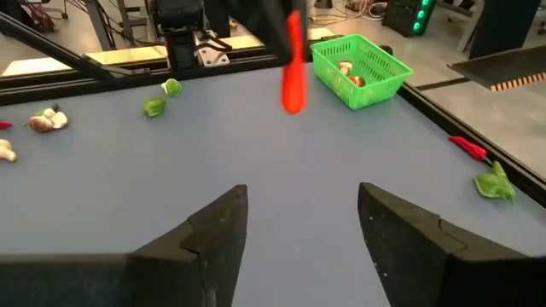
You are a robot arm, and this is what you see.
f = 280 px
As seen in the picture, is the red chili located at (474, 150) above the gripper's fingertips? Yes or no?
yes
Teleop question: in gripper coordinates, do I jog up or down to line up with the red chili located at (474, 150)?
down
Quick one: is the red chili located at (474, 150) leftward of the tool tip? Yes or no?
no
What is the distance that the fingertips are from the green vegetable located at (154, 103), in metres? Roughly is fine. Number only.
0.39
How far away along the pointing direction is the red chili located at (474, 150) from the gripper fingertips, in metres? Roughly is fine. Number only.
0.26
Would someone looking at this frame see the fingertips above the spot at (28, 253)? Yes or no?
yes
